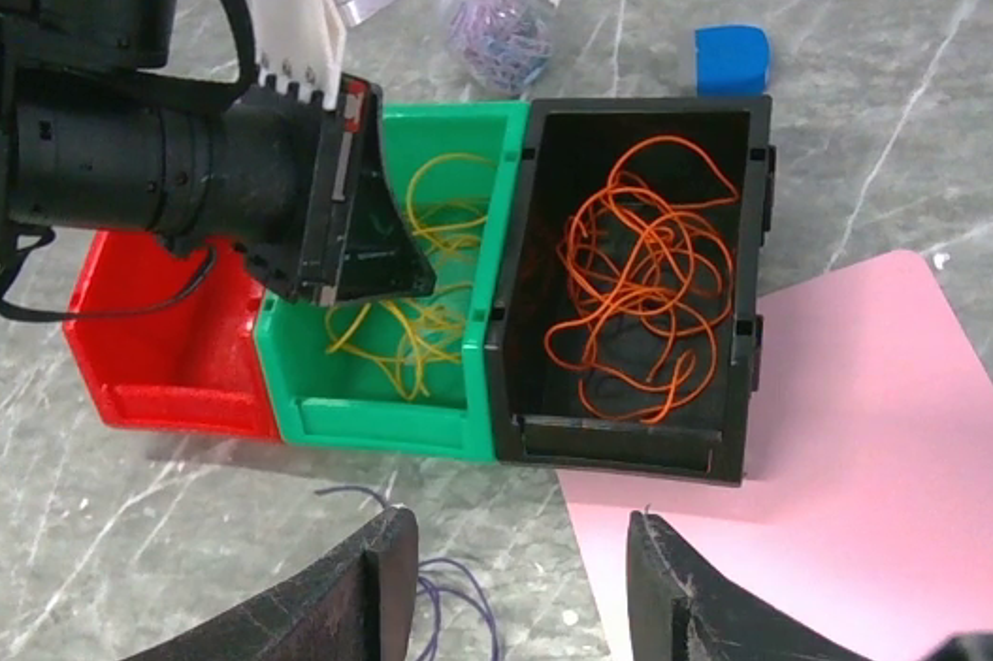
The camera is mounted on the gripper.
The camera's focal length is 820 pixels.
Q1. Which way should the red bin at 172,394 be pushed to move it toward the nearest side edge of the photo, right or left?
A1. left

Q2. Which way should the camera pan to push the blue block at 732,55 further from the centre of the view, right or left?
A2. left

Q3. Which way, left or right, is the wrong direction to pan the camera to centre the red bin at 172,394?
A3. right

